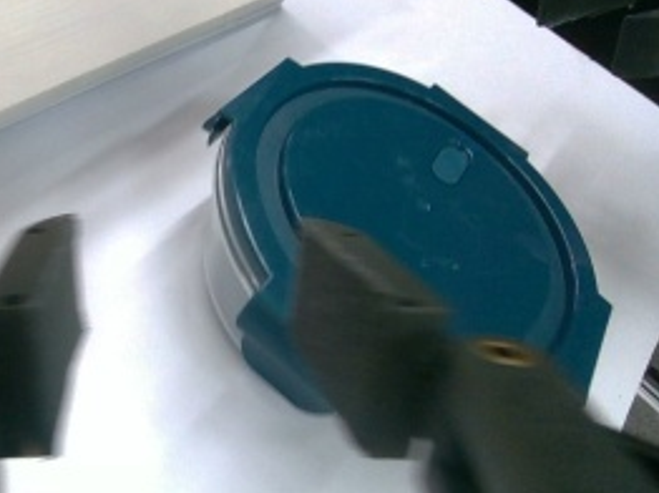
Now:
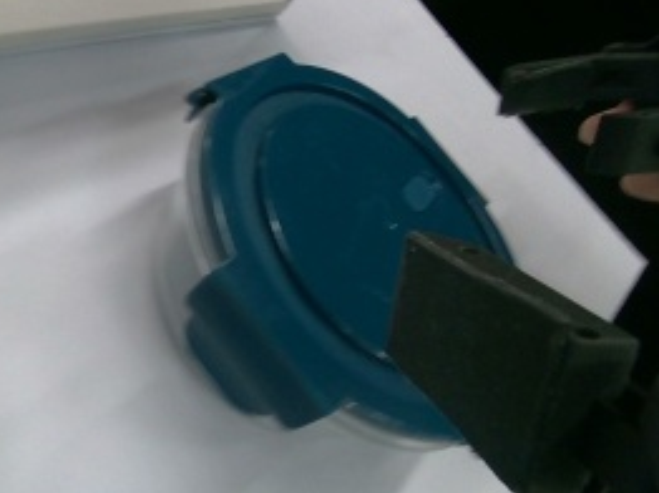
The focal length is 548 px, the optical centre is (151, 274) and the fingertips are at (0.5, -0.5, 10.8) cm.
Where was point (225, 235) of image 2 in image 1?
[259, 254]
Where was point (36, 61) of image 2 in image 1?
[62, 113]
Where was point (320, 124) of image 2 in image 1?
[337, 120]
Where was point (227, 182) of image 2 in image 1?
[254, 202]
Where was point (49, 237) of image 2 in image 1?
[106, 276]
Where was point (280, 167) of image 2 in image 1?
[302, 173]
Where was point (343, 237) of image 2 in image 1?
[379, 229]
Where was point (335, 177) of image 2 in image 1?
[363, 170]
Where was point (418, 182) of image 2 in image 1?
[449, 152]
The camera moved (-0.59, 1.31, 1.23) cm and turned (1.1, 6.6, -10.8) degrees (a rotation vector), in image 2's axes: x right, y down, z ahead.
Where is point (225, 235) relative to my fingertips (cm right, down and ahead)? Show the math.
In image 1: (259, 254)
Lens distortion: small
With the camera's turn undone = (259, 254) rotated by (-1.1, -6.6, 10.8) degrees = (196, 279)
Disparity in y = 279 - 235 = 44 px
Pixels from centre = 279 - 274 = 5 px
Depth = (focal length * move down - pixels from centre * move ahead) / disparity = (548 * 1.31 - 5 * 1.23) / 44 = (717.88 - 6.15) / 44 = 711.73 / 44 = 16.2 cm
Right of the camera = (x - centre x) * depth / focal length = (225 - 151) * 16.2 / 548 = 2.2 cm
Down from the camera = (y - centre y) * depth / focal length = (235 - 274) * 16.2 / 548 = -1.2 cm
From the fingertips = (right, down, depth) - fingertips = (2.2, -1.2, 16.2) - (0.5, -0.5, 10.8) = (1.7, -0.7, 5.4) cm
Between the fingers? no
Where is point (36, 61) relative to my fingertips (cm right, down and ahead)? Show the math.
In image 1: (62, 113)
Lens distortion: small
With the camera's turn undone = (62, 113) rotated by (-1.1, -6.6, 10.8) degrees = (28, 101)
Disparity in y = 101 - 61 = 40 px
Pixels from centre = 101 - 274 = -173 px
Depth = (focal length * move down - pixels from centre * move ahead) / disparity = (548 * 1.31 - (-173) * 1.23) / 40 = (717.88 - (-212.79)) / 40 = 930.67 / 40 = 23.3 cm
Right of the camera = (x - centre x) * depth / focal length = (36 - 151) * 23.3 / 548 = -4.9 cm
Down from the camera = (y - centre y) * depth / focal length = (61 - 274) * 23.3 / 548 = -9.1 cm
From the fingertips = (right, down, depth) - fingertips = (-4.9, -9.1, 23.3) - (0.5, -0.5, 10.8) = (-5.4, -8.6, 12.5) cm
Between the fingers? no
